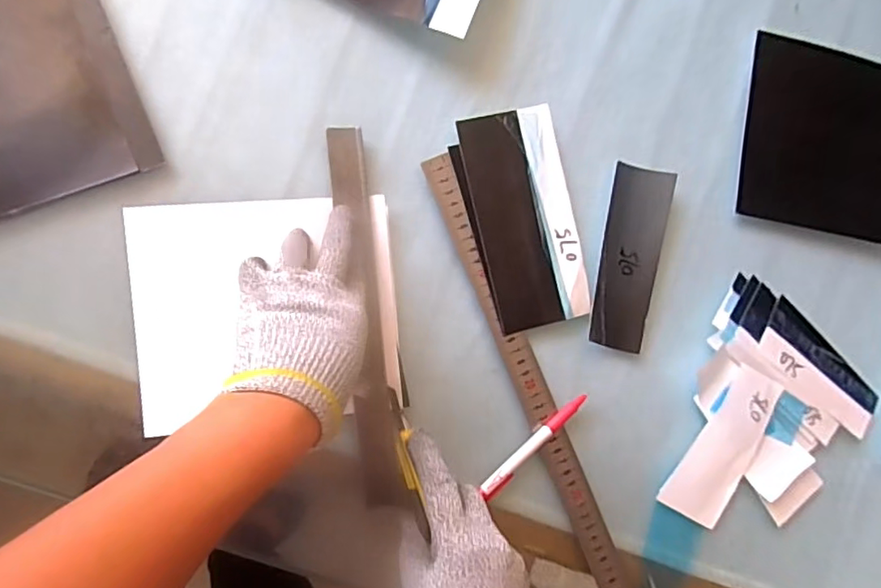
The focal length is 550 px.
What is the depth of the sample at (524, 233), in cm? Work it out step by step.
Edge pixels: (498, 112), (546, 325)
Real span across the line of sight: about 17.9 cm
Apparent span = sqrt((546 - 498)^2 + (325 - 112)^2) = 218 px
Distance from the camera = focal length * real span / apparent span = 550 * 17.9 / 218 = 45.2 cm
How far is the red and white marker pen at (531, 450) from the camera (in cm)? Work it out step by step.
Edge pixels: (481, 497), (584, 395)
Real span across the line of sight: about 11.8 cm
Apparent span = sqrt((584 - 481)^2 + (497 - 395)^2) = 145 px
Distance from the camera = focal length * real span / apparent span = 550 * 11.8 / 145 = 44.8 cm
